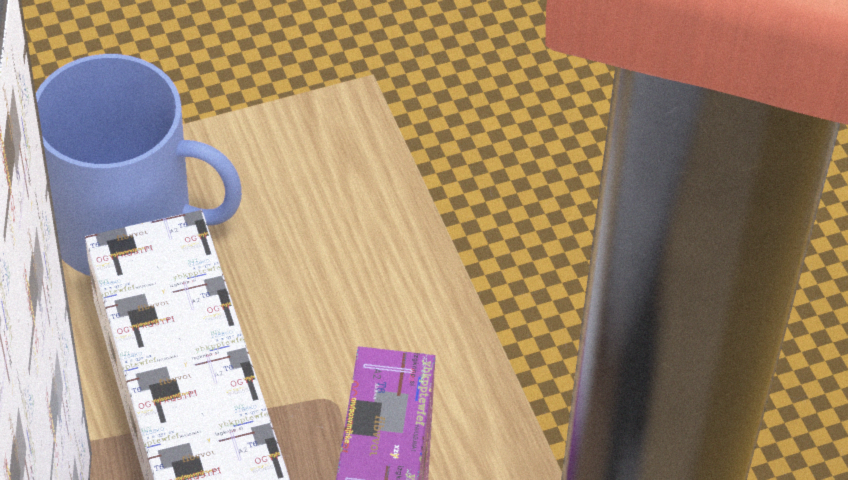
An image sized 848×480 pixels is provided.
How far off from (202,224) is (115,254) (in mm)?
53

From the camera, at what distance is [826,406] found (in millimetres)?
2488

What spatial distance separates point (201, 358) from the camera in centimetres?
131.1

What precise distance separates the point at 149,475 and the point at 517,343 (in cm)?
125.8

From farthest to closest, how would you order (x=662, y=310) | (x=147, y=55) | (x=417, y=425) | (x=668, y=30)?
(x=147, y=55) > (x=417, y=425) > (x=662, y=310) > (x=668, y=30)

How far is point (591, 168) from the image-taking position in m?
2.673

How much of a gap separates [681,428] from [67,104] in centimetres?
64.5

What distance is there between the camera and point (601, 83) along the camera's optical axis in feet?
9.025

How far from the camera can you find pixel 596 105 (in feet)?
8.957

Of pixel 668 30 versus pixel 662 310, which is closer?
pixel 668 30

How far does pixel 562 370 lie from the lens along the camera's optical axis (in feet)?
8.220

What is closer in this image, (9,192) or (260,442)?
(9,192)

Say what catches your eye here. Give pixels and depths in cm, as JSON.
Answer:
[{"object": "mug", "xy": [118, 129], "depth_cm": 144.3}]

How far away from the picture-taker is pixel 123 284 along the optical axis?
1.340 meters

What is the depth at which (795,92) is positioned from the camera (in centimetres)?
67.6

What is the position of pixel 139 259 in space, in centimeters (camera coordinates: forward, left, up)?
(135.1, 16.3, -1.1)

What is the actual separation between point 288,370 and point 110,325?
0.120 metres

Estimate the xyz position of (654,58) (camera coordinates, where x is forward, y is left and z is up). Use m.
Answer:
(0.684, -0.067, 0.052)
